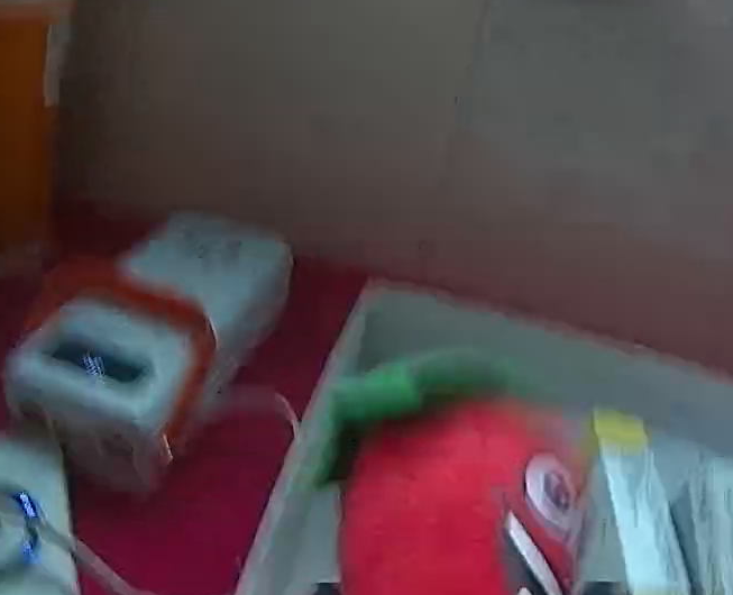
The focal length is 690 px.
(1) I'd like the distance from the camera to the shallow white cardboard tray at [474, 329]. (Unit: m)
Solution: about 0.329 metres
(2) So how far away from us is point [421, 447] in this picture (m)?
Solution: about 0.097 metres
